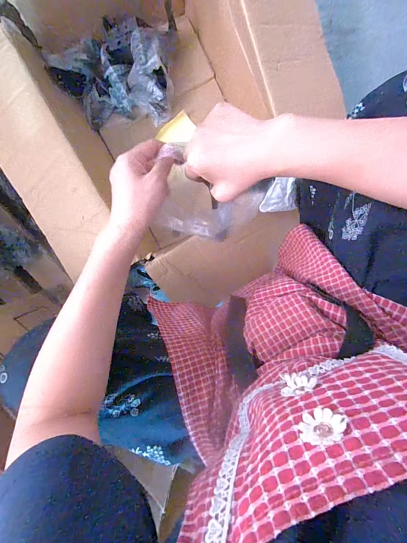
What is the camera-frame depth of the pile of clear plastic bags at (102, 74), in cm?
61.2
